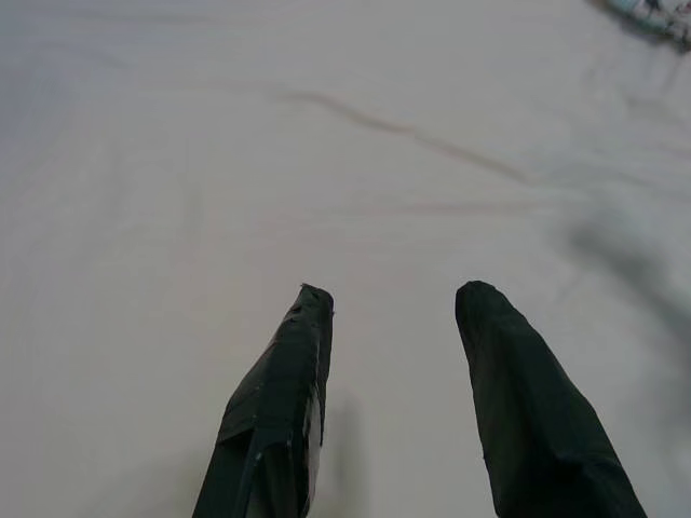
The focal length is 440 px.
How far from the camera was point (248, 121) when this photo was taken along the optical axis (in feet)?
1.463

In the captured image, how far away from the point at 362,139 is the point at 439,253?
14.8 cm

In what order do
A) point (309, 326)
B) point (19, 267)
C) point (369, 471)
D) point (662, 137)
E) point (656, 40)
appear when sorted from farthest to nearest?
point (656, 40) > point (662, 137) > point (19, 267) > point (369, 471) > point (309, 326)

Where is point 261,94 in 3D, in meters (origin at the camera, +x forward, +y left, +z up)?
(0.472, 0.096, 0.175)

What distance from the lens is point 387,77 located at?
48.3cm

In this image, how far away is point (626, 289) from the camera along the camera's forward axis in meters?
0.324

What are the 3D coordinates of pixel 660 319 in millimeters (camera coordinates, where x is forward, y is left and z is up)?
(310, -218, -44)

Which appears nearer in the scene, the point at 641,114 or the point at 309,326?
the point at 309,326

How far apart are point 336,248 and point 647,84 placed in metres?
0.385

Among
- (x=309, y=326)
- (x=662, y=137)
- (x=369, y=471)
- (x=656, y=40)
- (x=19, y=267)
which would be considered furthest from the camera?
(x=656, y=40)

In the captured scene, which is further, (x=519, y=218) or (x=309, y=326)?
(x=519, y=218)

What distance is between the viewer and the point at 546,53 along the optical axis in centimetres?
50.4

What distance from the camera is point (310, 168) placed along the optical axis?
40.6 cm

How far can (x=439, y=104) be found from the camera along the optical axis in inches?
17.91

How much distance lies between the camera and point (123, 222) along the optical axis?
14.66 inches

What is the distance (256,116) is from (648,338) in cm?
39.1

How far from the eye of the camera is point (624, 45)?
0.506m

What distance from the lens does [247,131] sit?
0.437 meters

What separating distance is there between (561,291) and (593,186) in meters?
0.121

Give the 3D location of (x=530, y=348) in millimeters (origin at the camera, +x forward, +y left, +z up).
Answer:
(75, -31, -16)

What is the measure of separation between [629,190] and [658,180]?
30 mm

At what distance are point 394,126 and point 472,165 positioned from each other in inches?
3.47

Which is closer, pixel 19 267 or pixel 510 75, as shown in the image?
pixel 19 267
